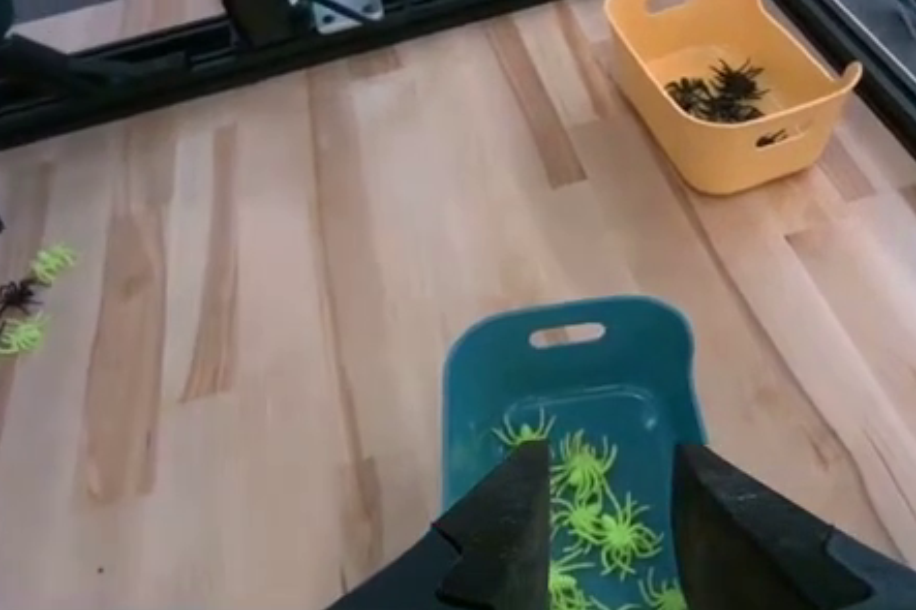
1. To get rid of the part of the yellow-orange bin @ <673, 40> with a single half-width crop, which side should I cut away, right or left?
right
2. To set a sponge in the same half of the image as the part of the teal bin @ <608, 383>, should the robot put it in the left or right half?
right
